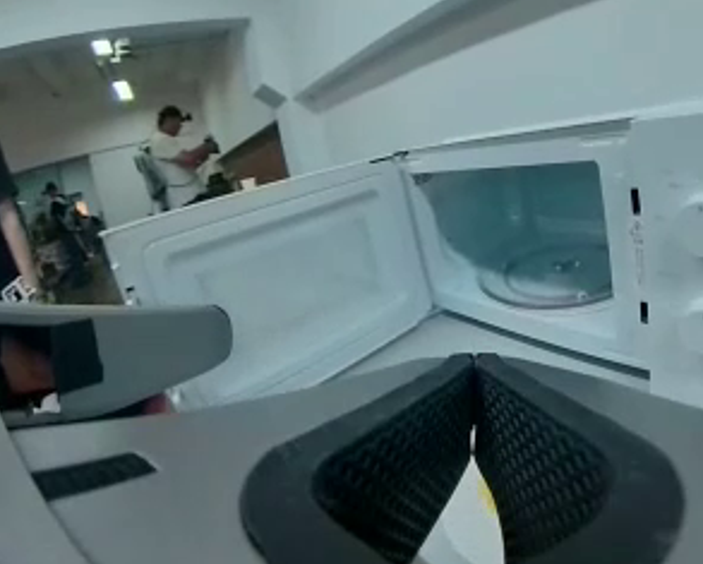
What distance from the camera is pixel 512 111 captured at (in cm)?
110.0

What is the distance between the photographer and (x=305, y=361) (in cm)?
47.6

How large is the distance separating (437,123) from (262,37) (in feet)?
5.685

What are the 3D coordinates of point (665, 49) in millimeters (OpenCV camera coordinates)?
(784, -568, 557)

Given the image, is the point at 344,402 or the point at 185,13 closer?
the point at 344,402

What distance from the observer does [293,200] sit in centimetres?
42.9

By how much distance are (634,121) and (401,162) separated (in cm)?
34.0

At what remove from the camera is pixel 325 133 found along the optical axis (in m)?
2.516

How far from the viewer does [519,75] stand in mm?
1004

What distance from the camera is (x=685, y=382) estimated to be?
0.216 metres

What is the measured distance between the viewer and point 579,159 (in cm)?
25.0

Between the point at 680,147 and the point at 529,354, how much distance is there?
0.307m

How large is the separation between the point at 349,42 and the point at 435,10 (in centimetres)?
65.7

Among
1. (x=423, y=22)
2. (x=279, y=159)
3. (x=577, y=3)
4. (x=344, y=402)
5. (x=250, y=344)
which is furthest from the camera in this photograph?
(x=279, y=159)

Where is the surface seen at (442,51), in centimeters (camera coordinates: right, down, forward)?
(33.1, -94.1, 126.4)

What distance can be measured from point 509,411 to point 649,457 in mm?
41

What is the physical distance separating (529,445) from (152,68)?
611.1cm

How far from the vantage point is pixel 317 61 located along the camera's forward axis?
197.1 centimetres

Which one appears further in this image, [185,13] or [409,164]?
[185,13]

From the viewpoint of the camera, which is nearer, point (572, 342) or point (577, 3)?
point (572, 342)

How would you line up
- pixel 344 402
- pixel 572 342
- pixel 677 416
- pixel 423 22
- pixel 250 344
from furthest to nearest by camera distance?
pixel 423 22
pixel 250 344
pixel 572 342
pixel 344 402
pixel 677 416

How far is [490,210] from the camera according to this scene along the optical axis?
598 millimetres

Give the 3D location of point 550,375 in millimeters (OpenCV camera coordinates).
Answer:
(52, 28, 92)
